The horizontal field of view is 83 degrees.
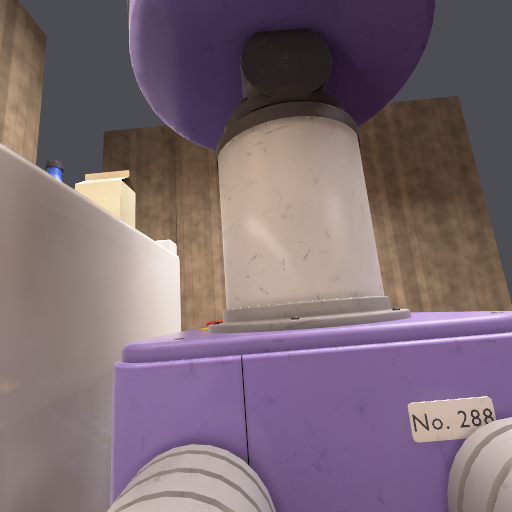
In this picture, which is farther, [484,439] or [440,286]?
[440,286]

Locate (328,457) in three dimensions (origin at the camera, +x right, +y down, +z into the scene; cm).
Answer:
(4.3, 12.0, 17.1)

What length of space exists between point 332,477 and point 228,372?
85 millimetres

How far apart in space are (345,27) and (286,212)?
21.3 cm

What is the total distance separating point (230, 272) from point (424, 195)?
121.98 inches

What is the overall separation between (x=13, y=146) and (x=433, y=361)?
7.526 ft

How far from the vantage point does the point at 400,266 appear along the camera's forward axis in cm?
267.9

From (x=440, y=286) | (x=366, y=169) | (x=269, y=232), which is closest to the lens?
(x=269, y=232)

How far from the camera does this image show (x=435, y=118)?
2.966m

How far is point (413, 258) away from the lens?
2.689m

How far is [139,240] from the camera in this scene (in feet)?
1.647

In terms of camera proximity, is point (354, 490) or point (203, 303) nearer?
point (354, 490)

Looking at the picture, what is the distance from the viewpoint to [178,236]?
2.844 meters

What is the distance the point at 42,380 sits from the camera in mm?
267

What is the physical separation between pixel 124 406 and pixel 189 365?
4.8cm

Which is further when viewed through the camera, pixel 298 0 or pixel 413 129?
pixel 413 129

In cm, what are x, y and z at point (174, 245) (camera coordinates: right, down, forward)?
(-20.7, -2.7, 72.7)

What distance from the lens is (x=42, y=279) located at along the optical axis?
0.911 feet

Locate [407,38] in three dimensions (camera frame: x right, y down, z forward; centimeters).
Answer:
(16.4, -23.5, 30.9)

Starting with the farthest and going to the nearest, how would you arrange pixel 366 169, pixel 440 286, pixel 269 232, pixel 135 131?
pixel 135 131
pixel 366 169
pixel 440 286
pixel 269 232

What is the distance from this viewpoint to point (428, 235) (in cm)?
272.5

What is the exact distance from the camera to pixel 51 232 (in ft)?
0.967

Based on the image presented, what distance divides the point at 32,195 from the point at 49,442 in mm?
234
